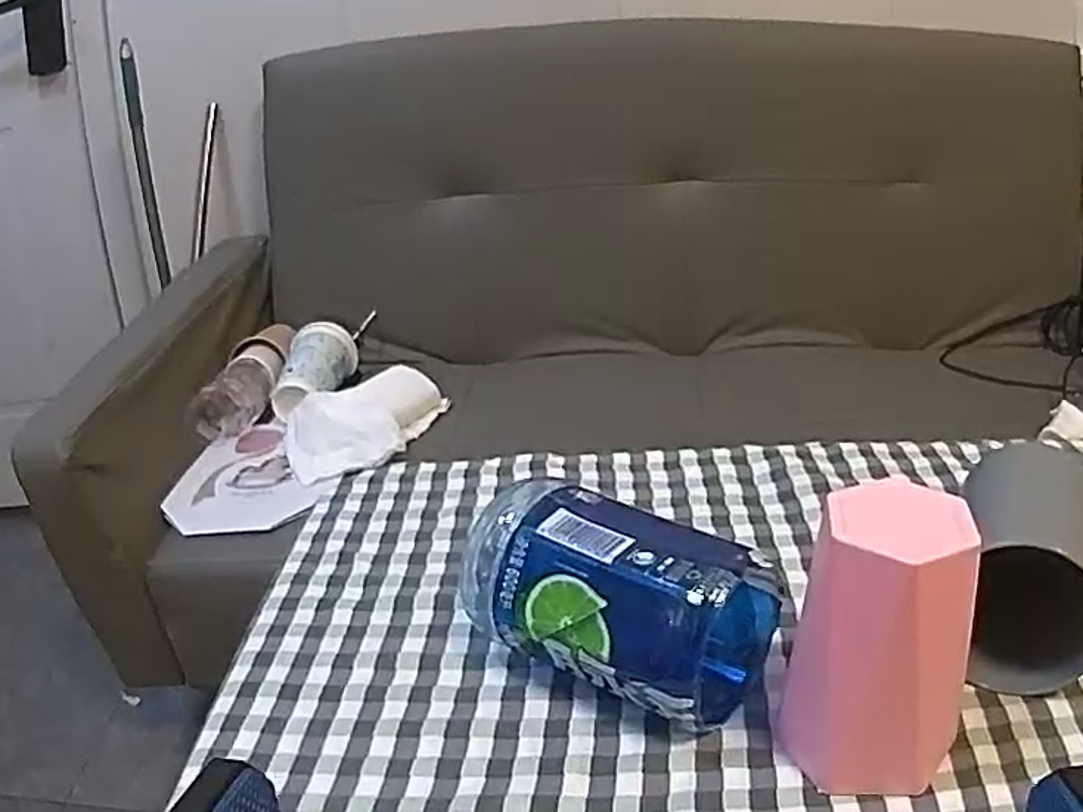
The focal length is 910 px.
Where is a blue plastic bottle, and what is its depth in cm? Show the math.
Location: (621, 598)
Opposite edges: (470, 541), (766, 662)
Span in the image = √((766 − 470)² + (662 − 541)²) = 320 px
True span ≈ 12.0 cm
Depth = focal length × true span / span in the image = 910 × 12.0 / 320 = 34.1 cm
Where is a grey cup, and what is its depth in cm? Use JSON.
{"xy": [1039, 588], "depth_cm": 37.4}
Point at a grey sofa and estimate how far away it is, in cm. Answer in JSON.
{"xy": [685, 285], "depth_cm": 118.5}
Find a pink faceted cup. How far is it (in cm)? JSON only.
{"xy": [880, 640], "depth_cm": 27.2}
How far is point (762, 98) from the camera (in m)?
1.11
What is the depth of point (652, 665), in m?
0.31
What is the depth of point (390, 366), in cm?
117.5
